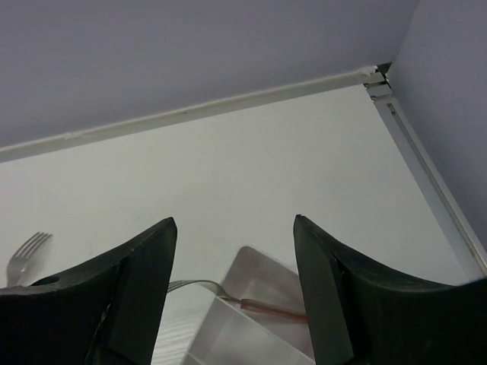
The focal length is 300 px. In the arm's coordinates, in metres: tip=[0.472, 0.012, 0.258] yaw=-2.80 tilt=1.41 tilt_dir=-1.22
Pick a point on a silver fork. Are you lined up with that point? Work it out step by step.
Silver fork: pixel (17, 266)
Going straight down, the gripper lands at: (252, 282)
Error right in the image ~ -0.304 m
Error up in the image ~ 0.046 m
Image right, in the arm's axes = (cos(yaw), sin(yaw)) = (cos(-2.80), sin(-2.80)) = (-0.942, -0.335)
Image up, in the arm's axes = (-sin(yaw), cos(yaw)) = (0.335, -0.942)
Move = error right * image right + error up * image up = -0.304 * (-0.942, -0.335) + 0.046 * (0.335, -0.942) = (0.302, 0.059) m
New position = tip + move = (0.472, 0.012) + (0.302, 0.059) = (0.774, 0.071) m
Length of the move = sqrt(0.302**2 + 0.059**2) = 0.308 m
Lined up (within 0.02 m)? 0.308 >= 0.02, so no
